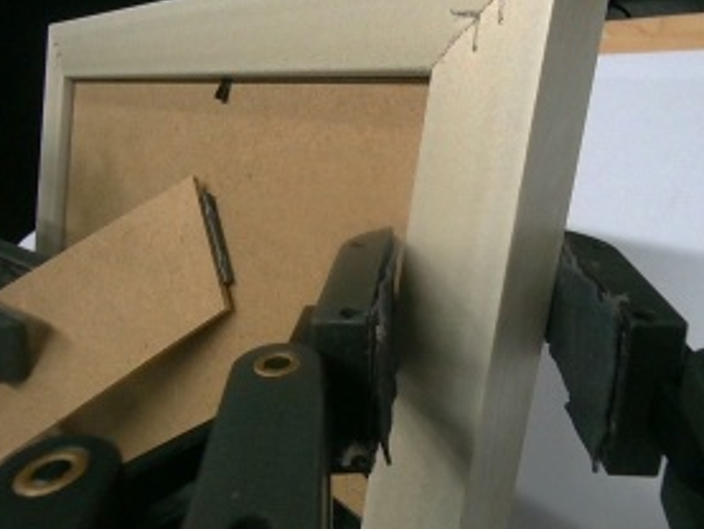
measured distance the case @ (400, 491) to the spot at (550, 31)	no case in this image
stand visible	yes
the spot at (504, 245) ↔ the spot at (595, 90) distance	10.9 inches
